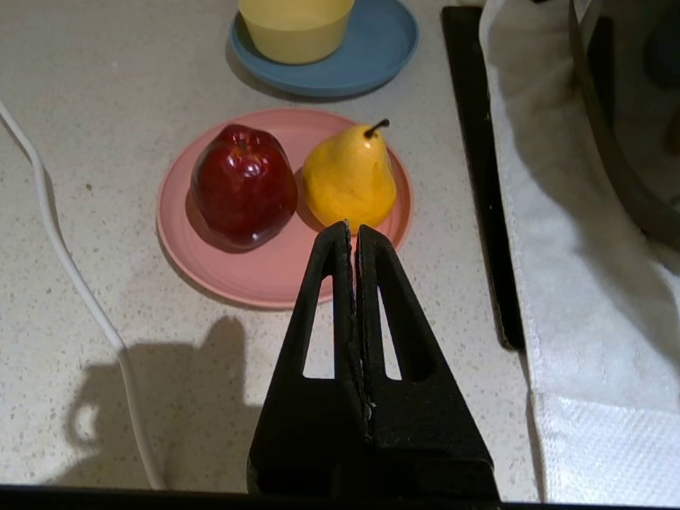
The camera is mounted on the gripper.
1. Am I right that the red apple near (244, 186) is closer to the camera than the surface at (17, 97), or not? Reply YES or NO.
YES
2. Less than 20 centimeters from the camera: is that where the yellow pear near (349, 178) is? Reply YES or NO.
NO
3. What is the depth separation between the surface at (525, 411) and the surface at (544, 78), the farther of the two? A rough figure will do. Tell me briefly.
Roughly 16 centimeters farther from the camera.
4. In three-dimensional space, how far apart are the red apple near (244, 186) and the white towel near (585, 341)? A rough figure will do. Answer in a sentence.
The distance is about 25 centimeters.
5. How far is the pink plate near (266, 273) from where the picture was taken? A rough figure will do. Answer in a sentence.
The depth is 34 centimeters.
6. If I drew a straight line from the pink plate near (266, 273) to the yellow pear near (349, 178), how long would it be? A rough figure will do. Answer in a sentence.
It comes to 9 centimeters.
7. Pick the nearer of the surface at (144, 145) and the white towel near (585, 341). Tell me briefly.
Should be the white towel near (585, 341).
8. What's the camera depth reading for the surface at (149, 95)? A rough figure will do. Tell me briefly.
Around 45 centimeters.
